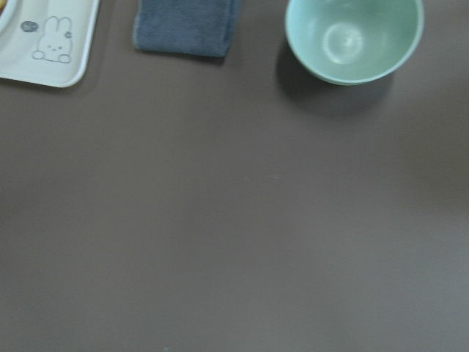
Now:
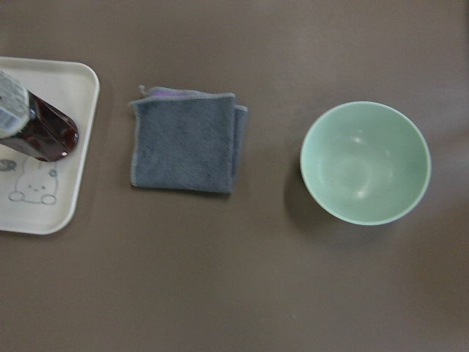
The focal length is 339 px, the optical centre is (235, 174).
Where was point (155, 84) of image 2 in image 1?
out of view
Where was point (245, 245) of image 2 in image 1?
[231, 107]
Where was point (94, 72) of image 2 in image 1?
out of view
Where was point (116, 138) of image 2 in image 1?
[123, 4]
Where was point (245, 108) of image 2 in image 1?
out of view
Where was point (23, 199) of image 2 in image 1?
[44, 57]
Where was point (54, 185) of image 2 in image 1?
[69, 46]
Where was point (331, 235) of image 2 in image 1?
[314, 102]
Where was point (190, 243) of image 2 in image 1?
[181, 102]
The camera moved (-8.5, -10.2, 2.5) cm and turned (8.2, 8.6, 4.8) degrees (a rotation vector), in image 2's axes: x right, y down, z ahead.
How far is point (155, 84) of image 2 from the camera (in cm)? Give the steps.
In image 1: out of view, so can't triangulate
Depth ≈ 44.2 cm
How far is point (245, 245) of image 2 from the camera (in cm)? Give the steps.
In image 1: (231, 107)
Lens distortion: small
Corrected for the turn = (231, 107) rotated by (-8.2, -8.6, -4.8) degrees = (177, 158)
Shift in y = 158 - 245 = -87 px
Pixels from centre = 158 - 174 = -16 px
Depth = (focal length · move down - pixels from centre · move ahead) / shift = (339 · (-10.2) - (-16) · 2.5) / (-87) = (-3457.8 - (-40)) / (-87) = -3417.8 / (-87) = 39.3 cm
